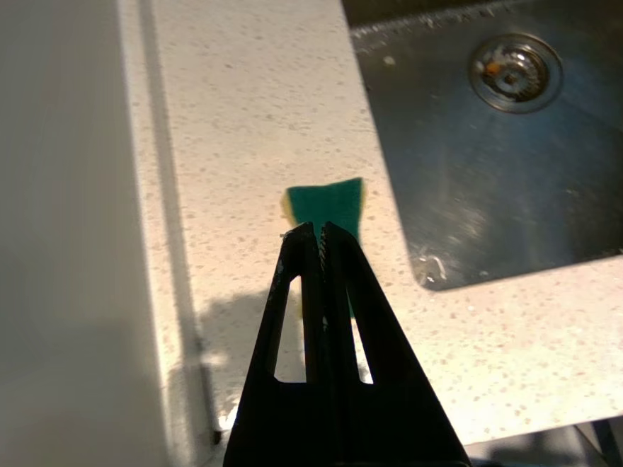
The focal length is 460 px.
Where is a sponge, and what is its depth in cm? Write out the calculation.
Position in the image: (328, 206)
Edge pixels: (285, 215), (362, 208)
Span in the image = sqrt((362 - 285)^2 + (215 - 208)^2) = 77 px
Physical span ≈ 5.4 cm
Depth = focal length * physical span / span in the image = 460 * 5.4 / 77 = 32.3 cm
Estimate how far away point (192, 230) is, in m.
0.338
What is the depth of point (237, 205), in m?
0.340
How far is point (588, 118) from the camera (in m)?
0.574
